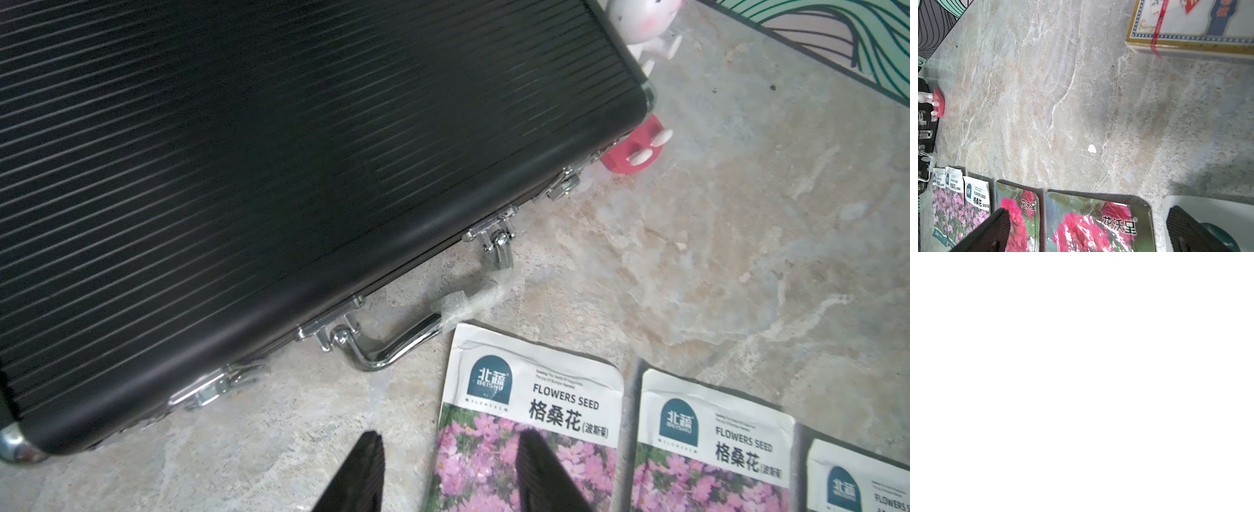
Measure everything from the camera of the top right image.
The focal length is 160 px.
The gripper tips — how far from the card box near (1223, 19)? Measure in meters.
0.123

